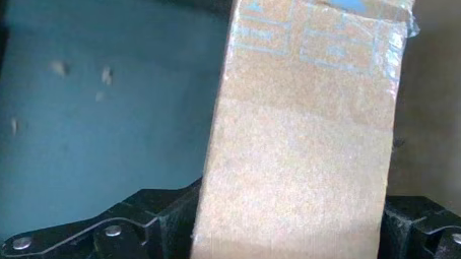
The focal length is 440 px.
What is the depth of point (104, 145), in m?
0.342
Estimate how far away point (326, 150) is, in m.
0.121
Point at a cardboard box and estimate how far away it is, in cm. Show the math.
Pixel: (300, 142)
Endpoints: (213, 124), (390, 147)
Size in pixels = sqrt((390 - 213)**2 + (147 - 124)**2) = 178 px
Physical size ~ 4.9 cm
Depth = focal length * physical size / size in pixels = 440 * 4.9 / 178 = 12.1 cm
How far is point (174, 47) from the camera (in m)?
0.333
